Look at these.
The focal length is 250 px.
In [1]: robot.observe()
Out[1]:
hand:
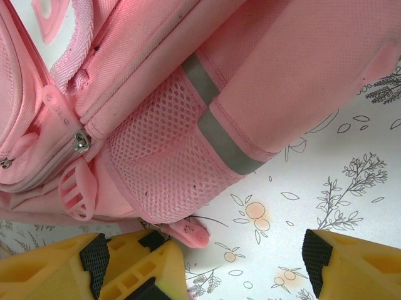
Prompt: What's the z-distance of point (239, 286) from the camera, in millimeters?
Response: 173

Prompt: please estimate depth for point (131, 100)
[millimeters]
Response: 121

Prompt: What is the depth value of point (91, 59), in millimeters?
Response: 129

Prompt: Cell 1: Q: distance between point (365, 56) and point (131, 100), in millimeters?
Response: 97

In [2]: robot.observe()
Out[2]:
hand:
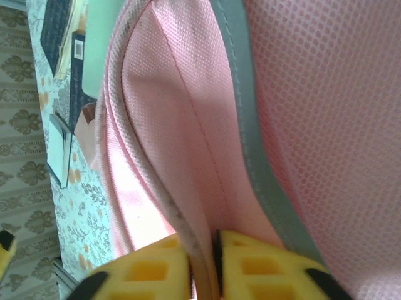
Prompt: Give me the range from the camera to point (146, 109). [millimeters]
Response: 88

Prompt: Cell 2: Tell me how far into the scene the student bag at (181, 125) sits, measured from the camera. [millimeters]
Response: 93

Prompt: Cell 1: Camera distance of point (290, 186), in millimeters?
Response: 142

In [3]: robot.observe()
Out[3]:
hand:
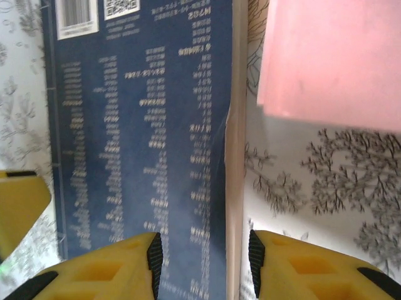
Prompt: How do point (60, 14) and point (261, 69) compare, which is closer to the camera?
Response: point (261, 69)

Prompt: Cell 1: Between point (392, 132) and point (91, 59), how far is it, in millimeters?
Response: 155

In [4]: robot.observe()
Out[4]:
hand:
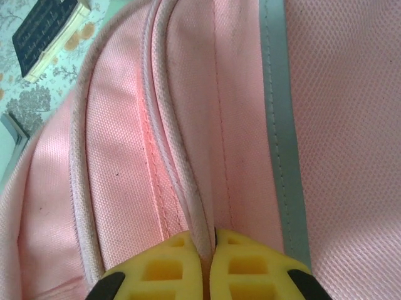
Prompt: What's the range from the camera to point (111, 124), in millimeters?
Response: 95

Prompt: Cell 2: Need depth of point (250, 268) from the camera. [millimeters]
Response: 70

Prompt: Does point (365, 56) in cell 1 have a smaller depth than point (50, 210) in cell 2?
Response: Yep.

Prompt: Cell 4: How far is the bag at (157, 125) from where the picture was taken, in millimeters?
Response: 80

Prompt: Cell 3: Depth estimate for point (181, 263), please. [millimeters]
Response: 120

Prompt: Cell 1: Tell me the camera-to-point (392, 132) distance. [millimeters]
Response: 115

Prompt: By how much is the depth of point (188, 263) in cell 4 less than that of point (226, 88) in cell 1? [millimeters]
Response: 30

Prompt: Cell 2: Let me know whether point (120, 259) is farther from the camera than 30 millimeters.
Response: Yep.

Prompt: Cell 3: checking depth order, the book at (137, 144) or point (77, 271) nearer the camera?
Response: point (77, 271)

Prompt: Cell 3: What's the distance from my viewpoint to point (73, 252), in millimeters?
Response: 161

